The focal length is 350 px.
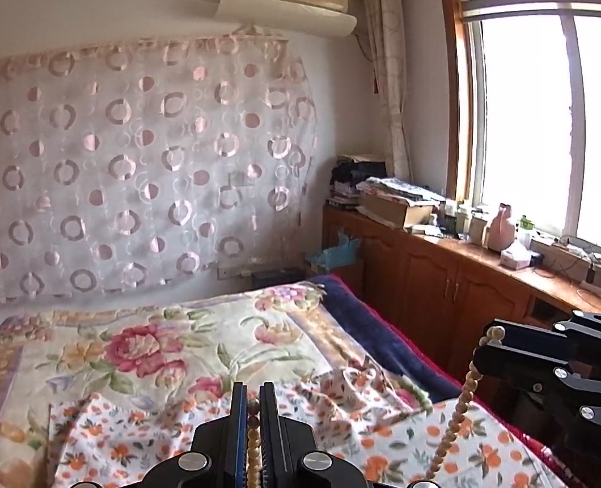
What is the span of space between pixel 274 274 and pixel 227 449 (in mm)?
2215

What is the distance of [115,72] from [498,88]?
214.5cm

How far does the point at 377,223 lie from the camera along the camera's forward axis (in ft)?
6.47

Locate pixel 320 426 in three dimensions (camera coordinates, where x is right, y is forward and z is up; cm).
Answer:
(5.6, 74.1, -42.5)

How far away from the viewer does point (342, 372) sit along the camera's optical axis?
90.5cm

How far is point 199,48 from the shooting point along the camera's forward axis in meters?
1.77

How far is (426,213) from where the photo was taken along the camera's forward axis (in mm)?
1854

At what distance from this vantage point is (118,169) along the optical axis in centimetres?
173.1

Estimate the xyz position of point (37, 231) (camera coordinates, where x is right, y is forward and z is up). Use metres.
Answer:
(-1.457, 1.563, 0.138)

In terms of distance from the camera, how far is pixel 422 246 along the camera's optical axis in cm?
169.0

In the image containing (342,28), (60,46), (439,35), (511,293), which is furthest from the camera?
(342,28)

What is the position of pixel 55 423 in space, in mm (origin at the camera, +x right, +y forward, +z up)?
(-610, 625, -429)

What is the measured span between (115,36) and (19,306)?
1.70 m

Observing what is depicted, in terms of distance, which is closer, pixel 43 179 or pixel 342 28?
pixel 43 179

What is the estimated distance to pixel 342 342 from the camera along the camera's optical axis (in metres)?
1.17

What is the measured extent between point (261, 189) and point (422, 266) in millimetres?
1065

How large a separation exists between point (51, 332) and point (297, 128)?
180.4 centimetres

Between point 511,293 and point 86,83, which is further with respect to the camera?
point 86,83

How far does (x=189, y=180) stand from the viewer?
1954 millimetres

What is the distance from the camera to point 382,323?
1.27m

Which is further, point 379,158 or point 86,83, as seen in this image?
point 379,158

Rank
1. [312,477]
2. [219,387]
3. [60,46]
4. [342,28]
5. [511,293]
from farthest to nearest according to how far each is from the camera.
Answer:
1. [342,28]
2. [60,46]
3. [511,293]
4. [219,387]
5. [312,477]

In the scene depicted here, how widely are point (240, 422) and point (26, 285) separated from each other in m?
2.17
